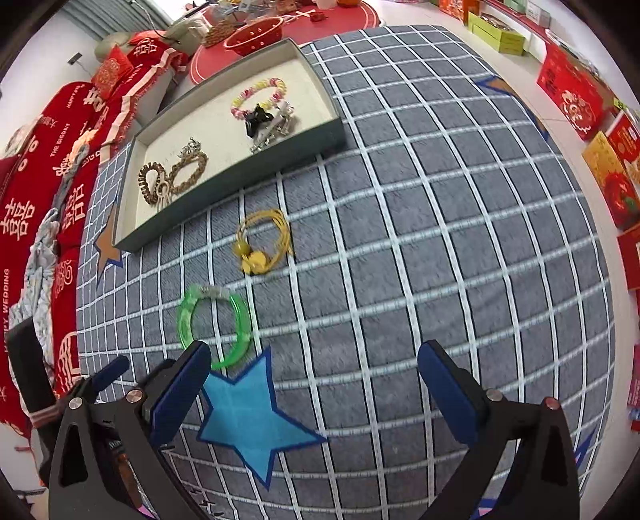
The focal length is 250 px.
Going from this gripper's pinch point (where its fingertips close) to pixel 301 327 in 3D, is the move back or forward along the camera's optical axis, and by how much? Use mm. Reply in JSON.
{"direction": "forward", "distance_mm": 48}

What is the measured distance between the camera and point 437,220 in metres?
0.161

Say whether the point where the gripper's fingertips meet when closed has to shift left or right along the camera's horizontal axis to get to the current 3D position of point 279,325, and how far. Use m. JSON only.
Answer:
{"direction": "left", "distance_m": 0.026}

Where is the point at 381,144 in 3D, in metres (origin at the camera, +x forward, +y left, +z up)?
(0.185, -0.058, 0.110)

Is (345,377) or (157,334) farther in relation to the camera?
(157,334)

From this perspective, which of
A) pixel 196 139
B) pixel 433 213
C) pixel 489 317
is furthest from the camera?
pixel 196 139

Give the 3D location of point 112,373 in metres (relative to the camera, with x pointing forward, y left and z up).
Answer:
(0.180, 0.214, -0.106)

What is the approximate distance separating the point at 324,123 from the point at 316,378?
19.1 centimetres

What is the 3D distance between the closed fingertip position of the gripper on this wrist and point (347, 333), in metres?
0.044

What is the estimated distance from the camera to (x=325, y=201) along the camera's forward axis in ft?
0.623

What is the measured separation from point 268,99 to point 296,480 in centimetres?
38.9

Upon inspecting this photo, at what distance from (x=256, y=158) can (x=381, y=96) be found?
0.472 feet

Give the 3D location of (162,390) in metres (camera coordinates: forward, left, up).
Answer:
(0.069, 0.054, -0.042)

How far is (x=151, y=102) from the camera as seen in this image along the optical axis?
1.046 meters

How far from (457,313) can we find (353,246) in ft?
0.292

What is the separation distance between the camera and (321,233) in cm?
18.6

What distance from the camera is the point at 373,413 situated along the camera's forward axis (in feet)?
0.492

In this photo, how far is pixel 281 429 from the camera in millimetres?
166

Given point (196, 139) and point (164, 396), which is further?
point (196, 139)

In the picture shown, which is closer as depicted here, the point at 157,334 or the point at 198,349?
the point at 198,349

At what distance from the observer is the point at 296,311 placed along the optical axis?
7.08 inches

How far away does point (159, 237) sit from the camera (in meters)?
0.245

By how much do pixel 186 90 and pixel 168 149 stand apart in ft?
5.939

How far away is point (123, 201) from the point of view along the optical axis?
253 mm

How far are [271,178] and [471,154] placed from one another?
180mm

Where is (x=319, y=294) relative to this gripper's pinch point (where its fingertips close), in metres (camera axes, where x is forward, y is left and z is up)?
(0.048, -0.003, 0.021)

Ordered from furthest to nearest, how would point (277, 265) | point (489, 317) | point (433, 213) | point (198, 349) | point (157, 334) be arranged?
1. point (157, 334)
2. point (277, 265)
3. point (433, 213)
4. point (489, 317)
5. point (198, 349)
